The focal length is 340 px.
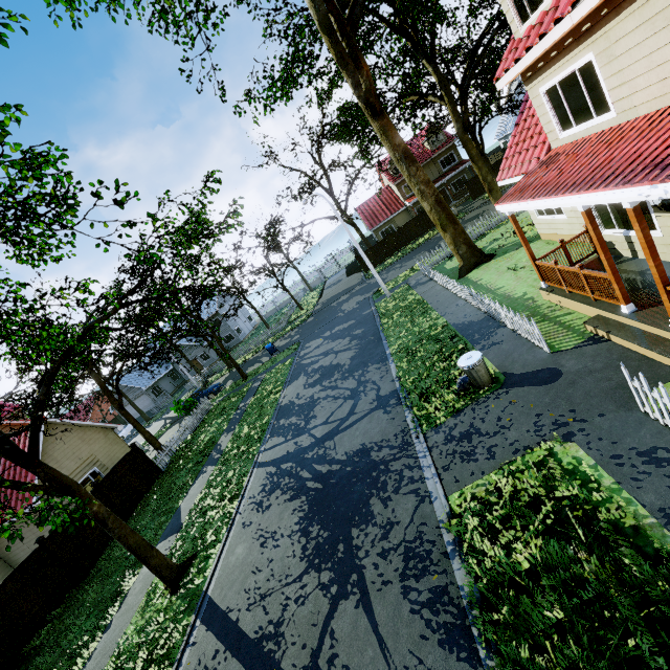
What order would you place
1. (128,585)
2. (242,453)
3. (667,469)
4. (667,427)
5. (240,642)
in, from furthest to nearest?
(242,453) > (128,585) > (240,642) > (667,427) > (667,469)

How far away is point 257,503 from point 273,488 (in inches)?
27.7

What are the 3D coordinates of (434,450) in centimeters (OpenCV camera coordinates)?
(251, 290, 840)

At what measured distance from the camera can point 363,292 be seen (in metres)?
30.5

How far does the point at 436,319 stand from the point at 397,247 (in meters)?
25.1

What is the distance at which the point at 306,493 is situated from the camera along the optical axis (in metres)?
10.1

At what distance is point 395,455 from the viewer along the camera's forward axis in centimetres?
914

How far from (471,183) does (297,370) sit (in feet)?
94.3

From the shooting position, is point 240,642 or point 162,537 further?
point 162,537

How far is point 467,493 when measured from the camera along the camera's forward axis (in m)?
6.82

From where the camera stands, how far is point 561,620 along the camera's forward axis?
4387 mm

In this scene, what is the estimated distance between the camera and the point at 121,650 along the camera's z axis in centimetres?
888

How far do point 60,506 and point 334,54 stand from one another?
19569 millimetres

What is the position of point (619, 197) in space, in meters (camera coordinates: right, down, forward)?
(4.74, -2.30, 5.59)

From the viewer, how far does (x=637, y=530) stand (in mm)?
4648

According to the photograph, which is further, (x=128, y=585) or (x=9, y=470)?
(x=9, y=470)

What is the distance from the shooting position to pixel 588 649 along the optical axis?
156 inches

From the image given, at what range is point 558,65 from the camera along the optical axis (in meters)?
7.79

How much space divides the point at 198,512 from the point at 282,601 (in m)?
7.20

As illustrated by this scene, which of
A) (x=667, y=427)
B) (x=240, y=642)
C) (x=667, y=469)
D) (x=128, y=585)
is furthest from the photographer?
(x=128, y=585)

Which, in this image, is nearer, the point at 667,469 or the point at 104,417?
the point at 667,469

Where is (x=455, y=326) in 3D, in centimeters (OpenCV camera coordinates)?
(479, -35, 1328)

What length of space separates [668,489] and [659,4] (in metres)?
7.57
